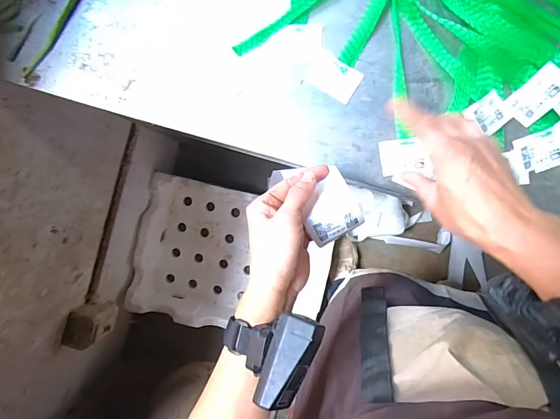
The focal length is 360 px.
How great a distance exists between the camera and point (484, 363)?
334 millimetres

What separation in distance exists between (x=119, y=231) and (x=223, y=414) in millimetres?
845

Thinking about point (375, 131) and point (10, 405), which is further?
point (10, 405)

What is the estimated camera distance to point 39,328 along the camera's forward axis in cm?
80.5

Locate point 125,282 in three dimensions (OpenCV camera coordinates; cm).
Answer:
(-47.0, 22.3, 112.8)

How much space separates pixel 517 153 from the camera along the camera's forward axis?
40.3 centimetres

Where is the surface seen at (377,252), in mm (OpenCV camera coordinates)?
(346, 151, 1270)

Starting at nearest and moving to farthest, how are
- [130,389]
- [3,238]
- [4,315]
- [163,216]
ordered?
[3,238] < [4,315] < [163,216] < [130,389]

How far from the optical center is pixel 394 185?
421 mm

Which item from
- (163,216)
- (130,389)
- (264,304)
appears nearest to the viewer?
(264,304)

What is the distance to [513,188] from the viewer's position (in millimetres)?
266

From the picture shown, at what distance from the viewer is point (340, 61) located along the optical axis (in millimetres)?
409

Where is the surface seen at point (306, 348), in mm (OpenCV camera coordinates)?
(20, 104, 272)

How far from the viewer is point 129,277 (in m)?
1.143

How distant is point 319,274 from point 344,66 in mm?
776

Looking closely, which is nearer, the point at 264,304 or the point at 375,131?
the point at 264,304

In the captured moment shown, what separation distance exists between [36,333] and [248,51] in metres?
0.762

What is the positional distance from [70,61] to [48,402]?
882 millimetres

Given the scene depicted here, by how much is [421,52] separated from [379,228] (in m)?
0.852

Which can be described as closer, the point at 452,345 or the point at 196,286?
the point at 452,345

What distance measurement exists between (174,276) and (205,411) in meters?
1.049

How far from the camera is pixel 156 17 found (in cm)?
42.3

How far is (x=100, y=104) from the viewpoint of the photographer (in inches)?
16.99
